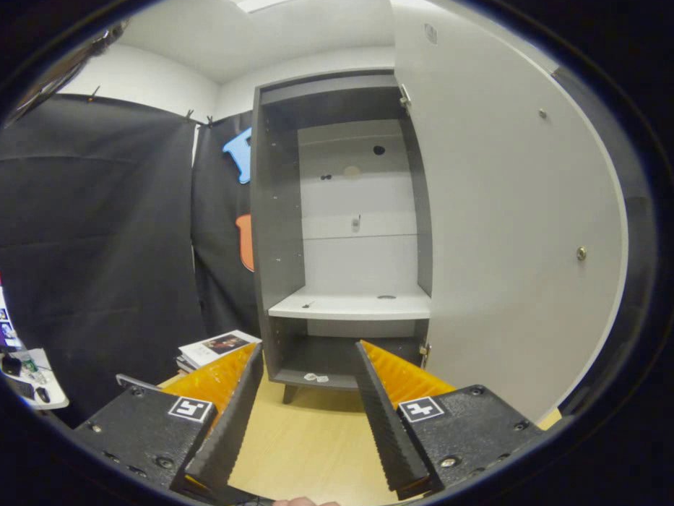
### Which is the more distant of the cabinet at x=276, y=243 and the spot at pixel x=163, y=111?
Options: the spot at pixel x=163, y=111 | the cabinet at x=276, y=243
the spot at pixel x=163, y=111

### How far off is the spot at pixel x=375, y=256 from whoever took this picture?
Options: 17.7 centimetres | 35.5 centimetres | 71.0 centimetres
71.0 centimetres

### Where along the depth axis is the books at x=218, y=345, counting from the camera?
Options: 68.2 centimetres | 102.8 centimetres | 45.3 centimetres
68.2 centimetres

### what is distance of the spot at pixel x=439, y=360 to the camera
Options: 109.9 centimetres | 74.6 centimetres | 50.7 centimetres | 34.4 centimetres
34.4 centimetres

### Estimate depth: the spot at pixel x=386, y=199.
Options: 32.0 centimetres | 6.9 centimetres | 69.1 centimetres | 14.9 centimetres
69.1 centimetres

### Please identify which of the spot at pixel x=397, y=373 and the spot at pixel x=409, y=95 is nearest the camera.
Options: the spot at pixel x=409, y=95 | the spot at pixel x=397, y=373
the spot at pixel x=397, y=373

